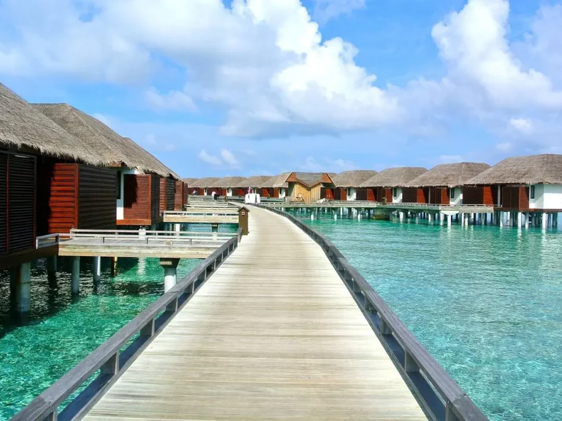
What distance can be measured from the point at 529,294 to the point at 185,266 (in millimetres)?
15427

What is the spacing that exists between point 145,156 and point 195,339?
27.1 meters

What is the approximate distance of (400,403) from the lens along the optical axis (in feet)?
15.7

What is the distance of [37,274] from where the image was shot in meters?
20.8

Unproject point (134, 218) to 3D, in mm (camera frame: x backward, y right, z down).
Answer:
(-25227, -7634, 404)

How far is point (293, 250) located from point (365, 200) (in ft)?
188

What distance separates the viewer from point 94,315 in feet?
48.8

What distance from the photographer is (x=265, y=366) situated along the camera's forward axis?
5.85 meters

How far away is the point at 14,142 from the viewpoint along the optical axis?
13.1m

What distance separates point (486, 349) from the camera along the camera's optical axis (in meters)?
11.8

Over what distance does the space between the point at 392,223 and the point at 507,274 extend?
1385 inches

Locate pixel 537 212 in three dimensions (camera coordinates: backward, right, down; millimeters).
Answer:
(-46810, 25416, 157)

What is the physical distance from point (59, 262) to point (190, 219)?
877cm

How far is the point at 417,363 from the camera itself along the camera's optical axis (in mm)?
4836

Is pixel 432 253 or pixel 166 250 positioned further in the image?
pixel 432 253

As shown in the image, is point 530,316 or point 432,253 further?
point 432,253

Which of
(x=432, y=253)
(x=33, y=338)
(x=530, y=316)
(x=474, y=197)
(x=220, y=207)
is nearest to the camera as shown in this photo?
(x=33, y=338)

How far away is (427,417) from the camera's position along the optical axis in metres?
4.50

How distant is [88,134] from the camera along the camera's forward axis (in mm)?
23176

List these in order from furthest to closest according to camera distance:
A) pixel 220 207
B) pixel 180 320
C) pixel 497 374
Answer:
pixel 220 207
pixel 497 374
pixel 180 320

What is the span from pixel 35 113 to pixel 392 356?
16.6 meters

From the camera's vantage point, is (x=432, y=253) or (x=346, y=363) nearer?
(x=346, y=363)

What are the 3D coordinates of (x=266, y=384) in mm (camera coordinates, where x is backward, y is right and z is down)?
(-5299, -162, 1927)
